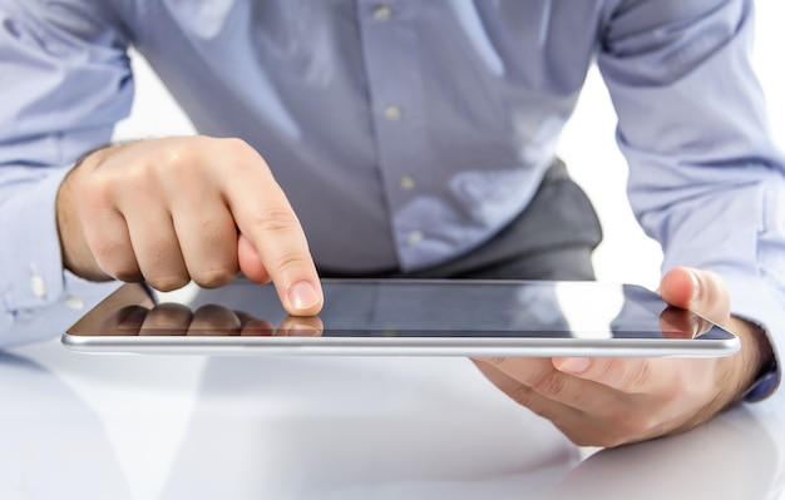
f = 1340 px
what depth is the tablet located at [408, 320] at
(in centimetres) 48.9cm.
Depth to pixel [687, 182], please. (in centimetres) 73.2cm.
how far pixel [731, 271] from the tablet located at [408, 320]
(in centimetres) 22.2cm.
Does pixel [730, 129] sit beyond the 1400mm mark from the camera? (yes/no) No.
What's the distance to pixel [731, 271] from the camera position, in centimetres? 64.4cm.
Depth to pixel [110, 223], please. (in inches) 21.7in.
